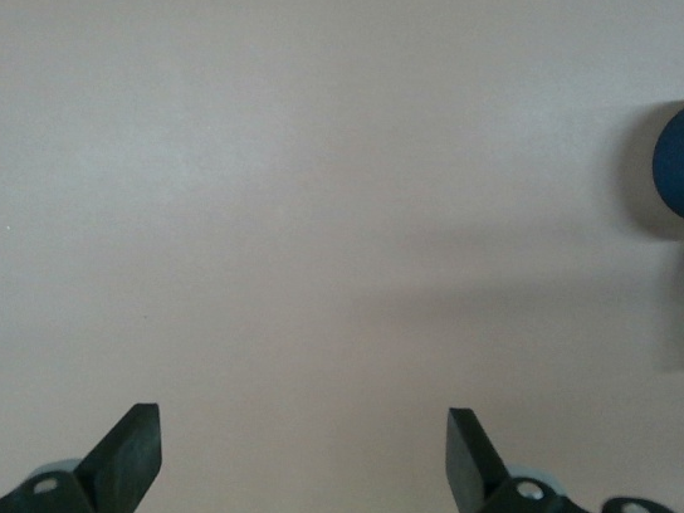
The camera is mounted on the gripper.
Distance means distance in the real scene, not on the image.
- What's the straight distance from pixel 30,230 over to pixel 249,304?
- 11.6 inches
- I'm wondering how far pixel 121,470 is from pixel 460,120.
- 22.6 inches
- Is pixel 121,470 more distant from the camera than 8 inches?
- No
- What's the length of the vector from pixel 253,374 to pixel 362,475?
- 8.2 inches
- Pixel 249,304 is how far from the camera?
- 25.0 inches
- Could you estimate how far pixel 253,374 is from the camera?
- 25.5 inches
